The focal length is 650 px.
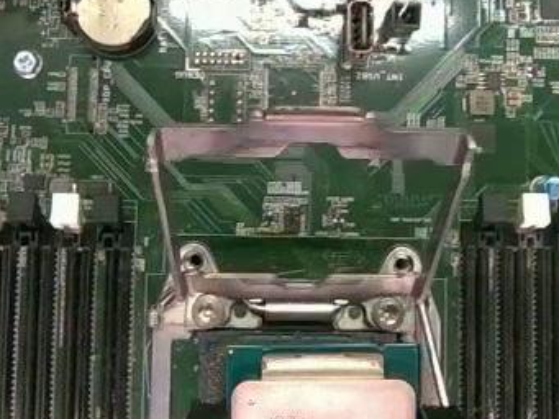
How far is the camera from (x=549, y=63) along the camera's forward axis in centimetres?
17.9

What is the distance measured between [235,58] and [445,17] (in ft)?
0.196

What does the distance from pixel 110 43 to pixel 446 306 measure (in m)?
0.114

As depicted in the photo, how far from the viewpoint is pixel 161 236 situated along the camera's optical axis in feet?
0.576

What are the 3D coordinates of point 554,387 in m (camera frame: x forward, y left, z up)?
(0.173, -0.073, -0.047)

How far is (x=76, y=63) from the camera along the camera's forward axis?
0.580ft

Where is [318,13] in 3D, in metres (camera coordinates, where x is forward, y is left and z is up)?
(0.178, -0.011, 0.055)

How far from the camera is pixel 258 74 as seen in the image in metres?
0.177

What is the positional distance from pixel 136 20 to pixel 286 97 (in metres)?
0.045

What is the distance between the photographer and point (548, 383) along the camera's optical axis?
0.567 ft

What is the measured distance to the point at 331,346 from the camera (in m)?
0.153

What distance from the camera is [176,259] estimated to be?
166 millimetres

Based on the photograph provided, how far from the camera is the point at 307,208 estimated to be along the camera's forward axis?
176 millimetres

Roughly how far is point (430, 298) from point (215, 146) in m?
0.071

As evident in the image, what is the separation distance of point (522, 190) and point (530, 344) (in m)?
0.042

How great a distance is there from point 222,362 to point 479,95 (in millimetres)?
98

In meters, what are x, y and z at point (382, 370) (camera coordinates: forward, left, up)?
(0.150, -0.024, -0.037)

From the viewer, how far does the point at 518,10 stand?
17.9 cm
